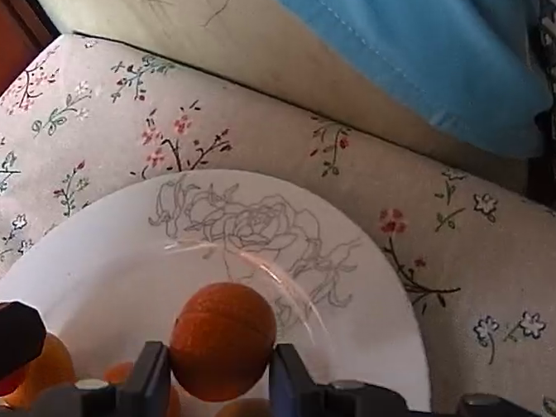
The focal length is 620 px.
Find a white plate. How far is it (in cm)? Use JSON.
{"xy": [111, 278], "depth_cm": 25.6}
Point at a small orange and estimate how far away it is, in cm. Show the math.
Pixel: (222, 342)
Edges: (203, 400), (240, 284)
Size in pixels = sqrt((240 - 203)^2 + (400 - 284)^2) = 122 px
True size ≈ 2.9 cm
Distance = focal length * true size / size in pixels = 620 * 2.9 / 122 = 14.7 cm
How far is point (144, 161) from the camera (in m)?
0.293
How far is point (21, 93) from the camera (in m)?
0.381
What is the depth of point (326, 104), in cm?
25.0
